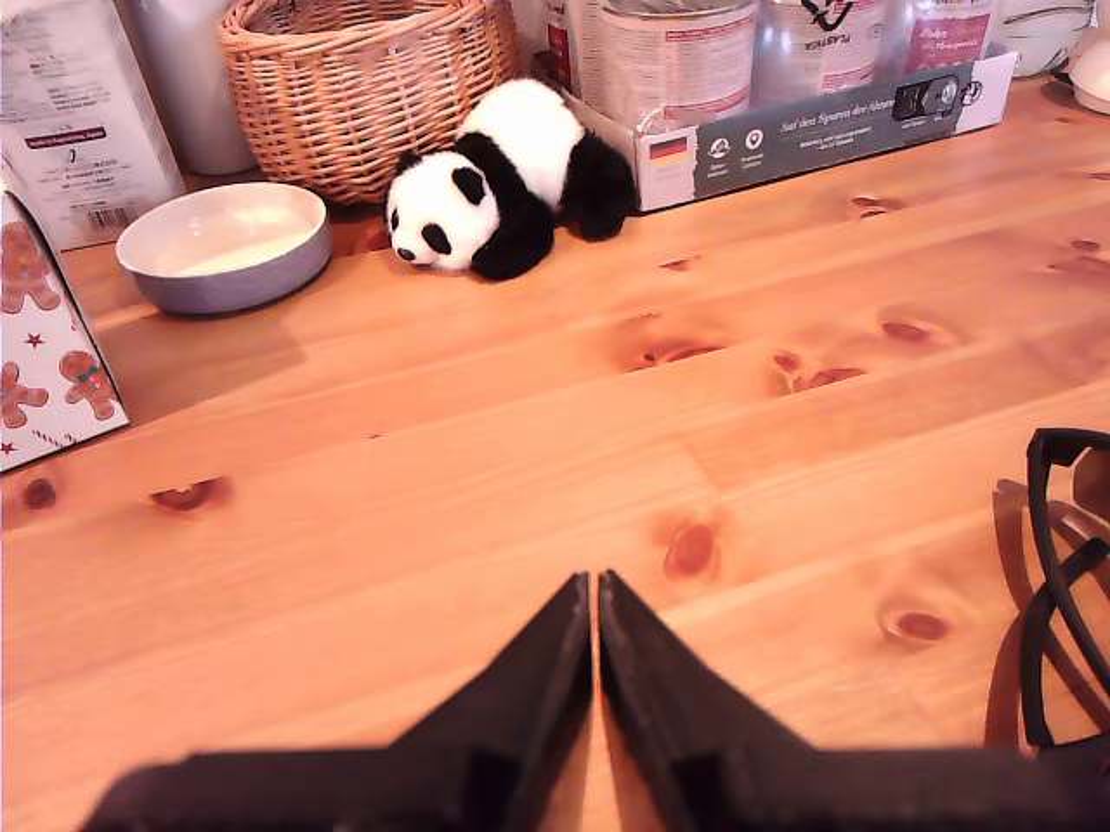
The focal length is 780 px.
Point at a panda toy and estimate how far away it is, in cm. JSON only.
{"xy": [476, 207], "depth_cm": 43.8}
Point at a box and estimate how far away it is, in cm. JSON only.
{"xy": [760, 146], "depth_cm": 49.7}
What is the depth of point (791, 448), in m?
0.32
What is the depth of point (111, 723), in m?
0.26
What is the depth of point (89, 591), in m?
0.30
